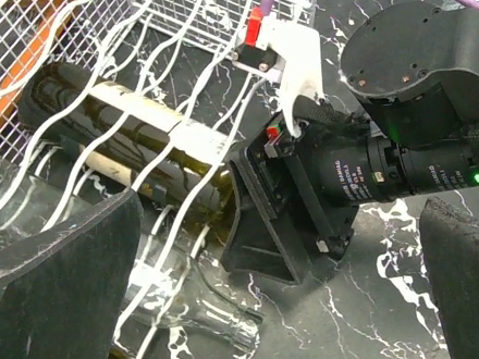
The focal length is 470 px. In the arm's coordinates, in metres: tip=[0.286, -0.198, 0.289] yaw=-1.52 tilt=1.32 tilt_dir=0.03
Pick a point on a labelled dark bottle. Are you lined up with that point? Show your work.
Labelled dark bottle: pixel (121, 157)
Going straight down, the gripper lands at: (261, 305)
Gap right in the image ≈ -0.113 m
Gap up in the image ≈ 0.104 m
Image right, in the arm's axes = (cos(yaw), sin(yaw)) = (cos(-1.52), sin(-1.52)) = (0.051, -0.999)
Image up, in the arm's axes = (-sin(yaw), cos(yaw)) = (0.999, 0.051)
Move = gap right · image right + gap up · image up = -0.113 · (0.051, -0.999) + 0.104 · (0.999, 0.051) = (0.098, 0.118) m
New position = tip + move = (0.286, -0.198) + (0.098, 0.118) = (0.384, -0.080) m
Distance to move = √(0.098² + 0.118²) = 0.153 m
Lined up (within 0.02 m)? 0.153 ≥ 0.02, so no
